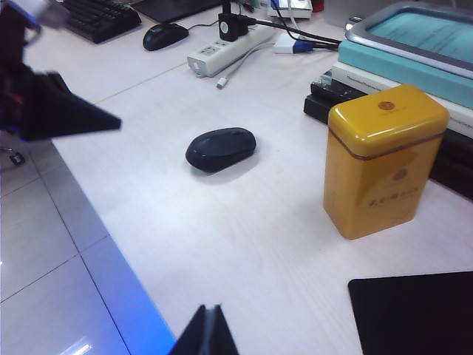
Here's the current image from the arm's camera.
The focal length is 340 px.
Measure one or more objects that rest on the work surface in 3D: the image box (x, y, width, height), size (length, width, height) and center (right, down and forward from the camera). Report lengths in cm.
yellow tin box: [324, 84, 125, 155]; [8.2, 5.3, 13.4]; [13.3, -0.5, 32.2] cm

